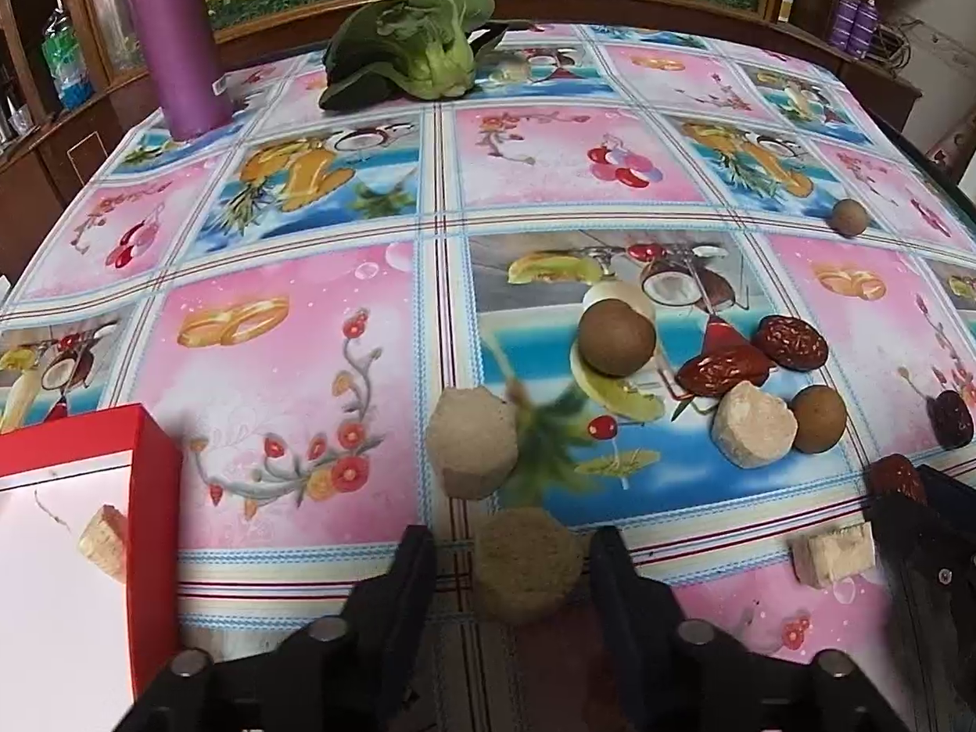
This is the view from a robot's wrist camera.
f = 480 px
Operator: Treated as a south-up map, would the pale beige chunk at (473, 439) lie to the north of the purple bottle at (186, 90)?
Robot: yes
Operator: In normalised coordinates running from -1 at the left edge to +1 at the right edge, is the purple bottle at (186, 90)'s horizontal coordinate negative or positive?
Robot: negative
Operator: If the true camera distance of the purple bottle at (186, 90) were mistakenly recorded as the distance of the pale beige chunk, would the recorded value for the pale beige chunk be too high or too low?
Robot: too high
Operator: Would the camera flash's light be weaker by the time it reached the pale beige chunk than at the purple bottle at (186, 90)?
Robot: no
Operator: If a tape measure were stretched from the pale beige chunk to the purple bottle at (186, 90), which way would it unroll in the image, left or right?
Robot: left
